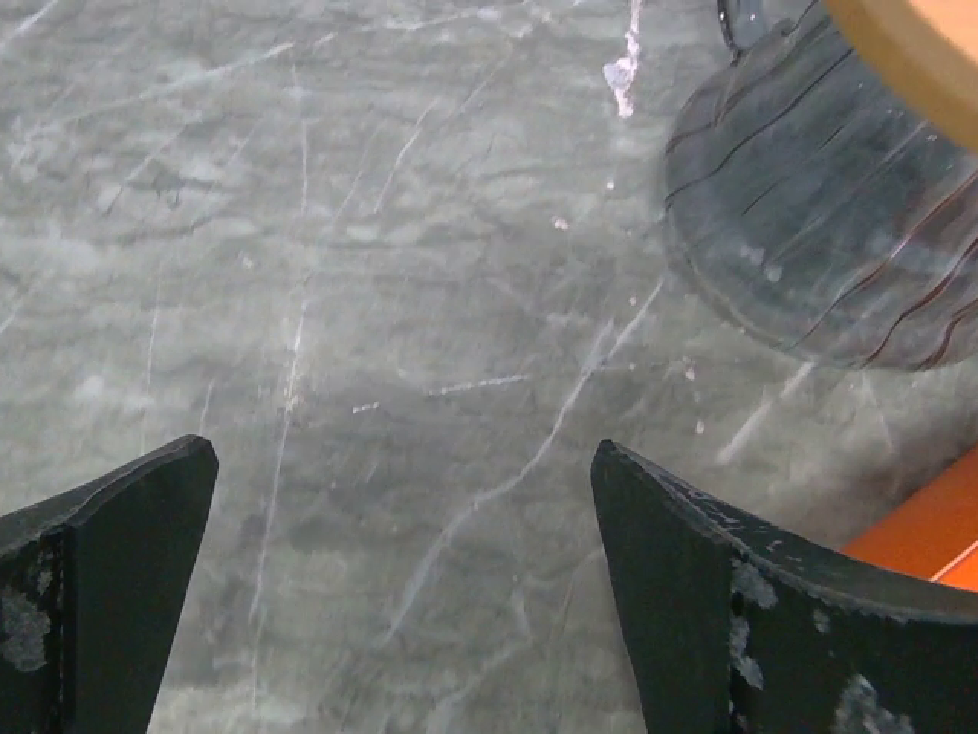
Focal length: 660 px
Gripper needs to go left or right to reach the round wooden collar?
Answer: Pretty sure it's right.
How far must the end effector move forward until its tips are level with the round wooden collar? Give it in cm.
Answer: About 1.6 centimeters, forward only.
